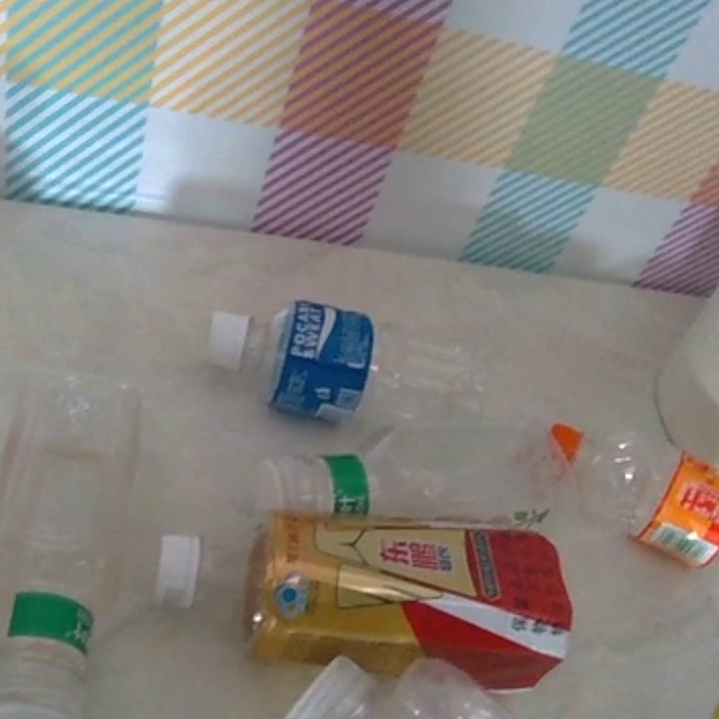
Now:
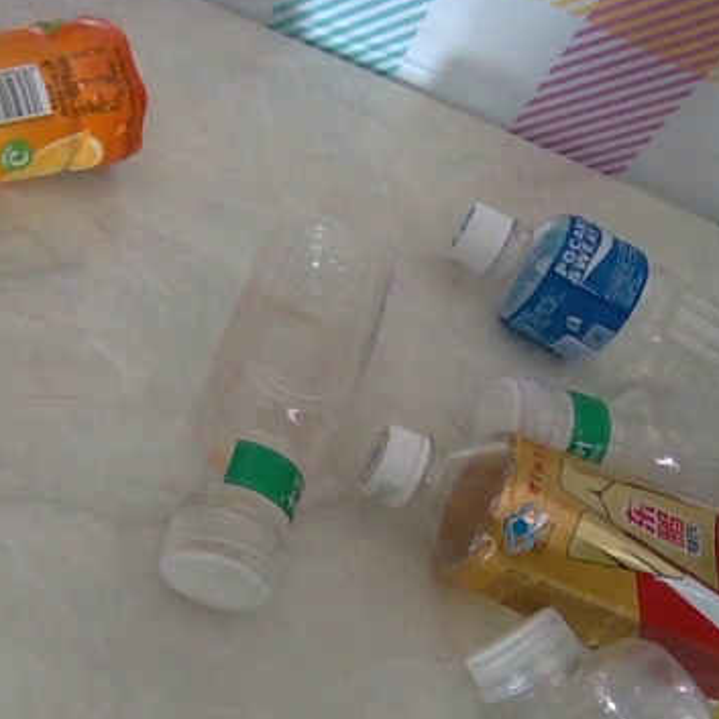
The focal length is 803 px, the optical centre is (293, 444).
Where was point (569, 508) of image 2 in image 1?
[327, 565]
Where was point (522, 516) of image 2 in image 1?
[287, 584]
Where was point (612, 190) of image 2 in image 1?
[355, 257]
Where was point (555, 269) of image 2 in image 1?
[291, 353]
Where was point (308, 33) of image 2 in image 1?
[44, 194]
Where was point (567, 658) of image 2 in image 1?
[363, 695]
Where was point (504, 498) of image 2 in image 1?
[269, 573]
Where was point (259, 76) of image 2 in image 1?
[3, 245]
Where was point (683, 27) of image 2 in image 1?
[361, 114]
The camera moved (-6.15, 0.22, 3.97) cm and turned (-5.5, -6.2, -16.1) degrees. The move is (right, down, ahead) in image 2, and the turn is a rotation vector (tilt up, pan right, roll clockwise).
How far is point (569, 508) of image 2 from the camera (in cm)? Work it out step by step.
Match in image 1: (327, 565)
Lens distortion: small
Corrected for the turn = (327, 565) rotated by (5.5, 6.2, 16.1) degrees = (389, 505)
Shift in x = 389 - 569 = -180 px
Pixels from centre = 389 - 293 = 96 px
Depth = (focal length · move right - pixels from centre · move ahead) / shift = (803 · (-6.15) - 96 · 3.97) / (-180) = (-4938.45 - 381.12) / (-180) = -5319.57 / (-180) = 29.6 cm
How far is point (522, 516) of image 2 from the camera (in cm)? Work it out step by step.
Match in image 1: (287, 584)
Lens distortion: small
Corrected for the turn = (287, 584) rotated by (5.5, 6.2, 16.1) degrees = (345, 512)
Shift in x = 345 - 522 = -177 px
Pixels from centre = 345 - 293 = 52 px
Depth = (focal length · move right - pixels from centre · move ahead) / shift = (803 · (-6.15) - 52 · 3.97) / (-177) = (-4938.45 - 206.44) / (-177) = -5144.89 / (-177) = 29.1 cm
